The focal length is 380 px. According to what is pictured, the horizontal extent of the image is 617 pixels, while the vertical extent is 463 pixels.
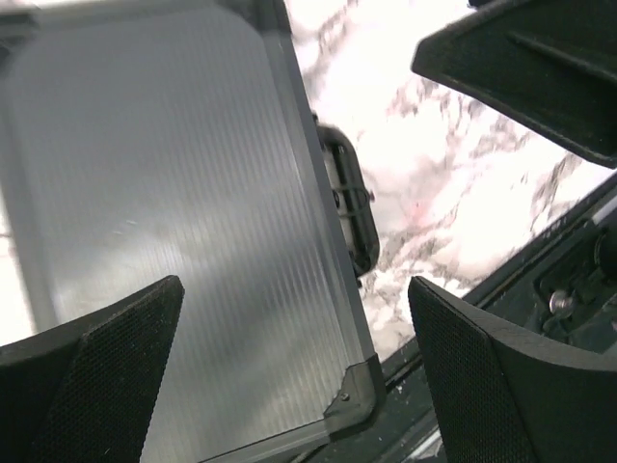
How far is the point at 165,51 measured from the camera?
0.813 ft

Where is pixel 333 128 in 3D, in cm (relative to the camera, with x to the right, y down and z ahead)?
(2.0, -9.9, 34.8)

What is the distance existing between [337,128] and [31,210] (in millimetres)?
263

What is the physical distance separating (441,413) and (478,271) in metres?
0.313

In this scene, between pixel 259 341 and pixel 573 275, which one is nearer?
pixel 259 341

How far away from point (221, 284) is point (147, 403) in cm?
13.0

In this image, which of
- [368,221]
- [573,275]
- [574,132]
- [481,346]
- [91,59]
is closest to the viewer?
[481,346]

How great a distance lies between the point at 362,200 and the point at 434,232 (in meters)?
0.094

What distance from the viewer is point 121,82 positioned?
24.2 centimetres

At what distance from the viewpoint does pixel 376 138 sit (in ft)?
1.258

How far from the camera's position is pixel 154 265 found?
0.240m

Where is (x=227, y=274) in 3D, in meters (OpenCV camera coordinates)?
(-0.055, 0.025, 0.248)

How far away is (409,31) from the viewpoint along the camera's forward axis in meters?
0.398

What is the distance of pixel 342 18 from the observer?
38.4cm

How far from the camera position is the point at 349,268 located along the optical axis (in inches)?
10.43

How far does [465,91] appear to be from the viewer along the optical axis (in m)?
0.144

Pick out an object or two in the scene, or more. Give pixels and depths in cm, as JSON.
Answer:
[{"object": "handle", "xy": [352, 206], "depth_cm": 35.1}]

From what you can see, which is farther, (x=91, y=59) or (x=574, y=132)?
(x=91, y=59)
